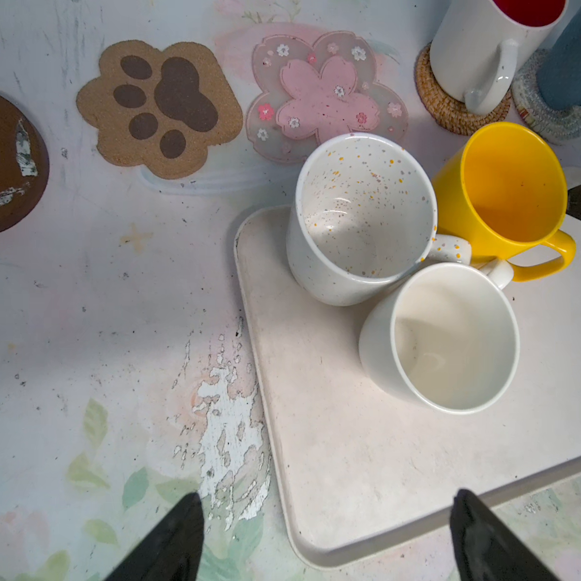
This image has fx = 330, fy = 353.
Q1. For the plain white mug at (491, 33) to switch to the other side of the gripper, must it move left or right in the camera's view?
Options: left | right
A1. left

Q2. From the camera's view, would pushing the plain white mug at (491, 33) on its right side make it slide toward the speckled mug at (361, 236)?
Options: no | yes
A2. yes

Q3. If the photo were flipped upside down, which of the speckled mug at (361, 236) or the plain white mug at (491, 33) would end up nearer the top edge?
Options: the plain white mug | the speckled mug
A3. the speckled mug

